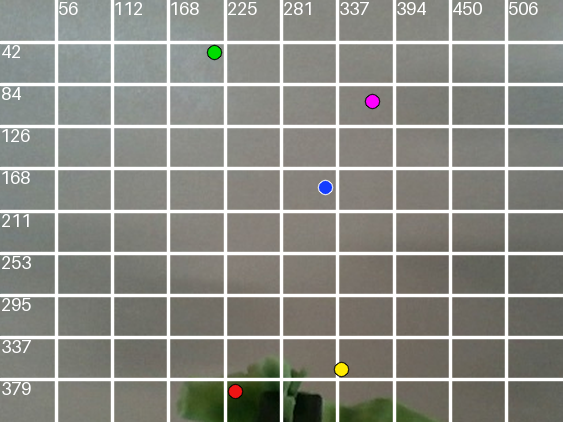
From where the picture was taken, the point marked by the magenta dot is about 29.9 cm away.
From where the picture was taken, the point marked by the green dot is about 30.1 cm away.
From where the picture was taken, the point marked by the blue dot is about 31.3 cm away.
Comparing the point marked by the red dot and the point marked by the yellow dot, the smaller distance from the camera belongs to the point marked by the red dot.
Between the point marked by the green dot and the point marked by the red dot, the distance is 20.6 cm.
